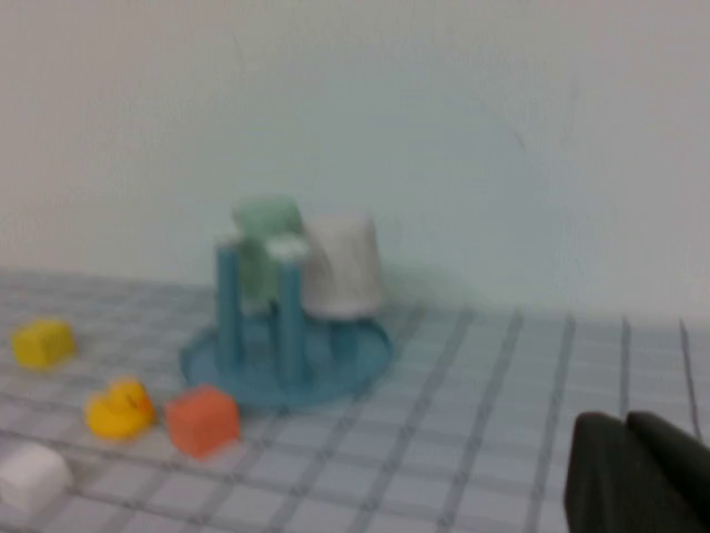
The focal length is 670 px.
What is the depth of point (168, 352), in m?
0.542
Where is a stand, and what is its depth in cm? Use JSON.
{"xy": [366, 352], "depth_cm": 52.5}
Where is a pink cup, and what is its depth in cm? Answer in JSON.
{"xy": [345, 268], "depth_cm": 47.0}
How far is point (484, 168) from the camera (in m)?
0.545
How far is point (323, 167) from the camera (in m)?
0.580
